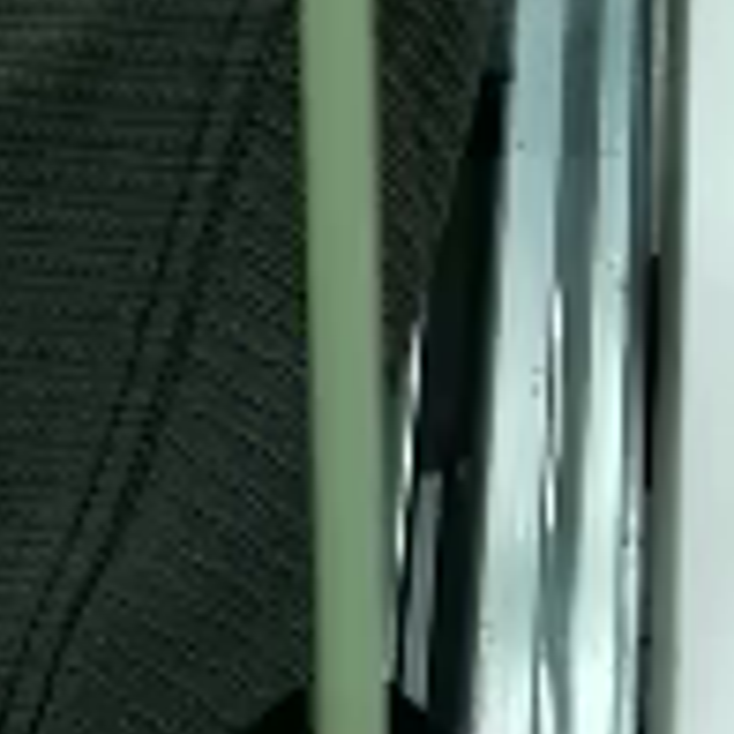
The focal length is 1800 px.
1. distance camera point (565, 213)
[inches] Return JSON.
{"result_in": 15.3}
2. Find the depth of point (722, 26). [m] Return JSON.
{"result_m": 0.409}
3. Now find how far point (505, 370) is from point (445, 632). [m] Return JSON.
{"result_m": 0.056}
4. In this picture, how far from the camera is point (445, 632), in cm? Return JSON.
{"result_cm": 35.8}
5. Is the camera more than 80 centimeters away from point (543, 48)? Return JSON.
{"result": false}
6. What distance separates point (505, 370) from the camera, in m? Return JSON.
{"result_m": 0.373}
